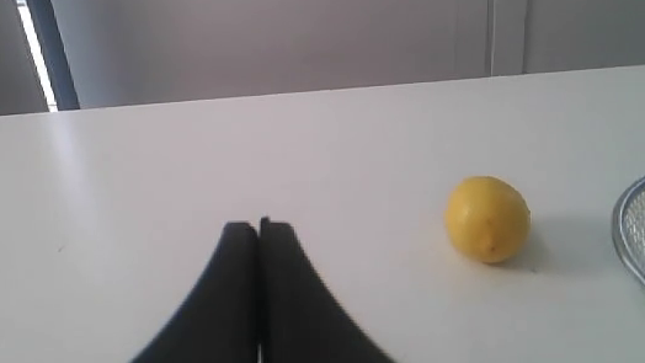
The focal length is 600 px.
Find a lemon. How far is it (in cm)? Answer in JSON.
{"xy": [488, 219], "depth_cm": 39.9}
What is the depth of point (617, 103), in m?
0.637
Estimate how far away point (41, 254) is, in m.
0.505
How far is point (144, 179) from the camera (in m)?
0.605
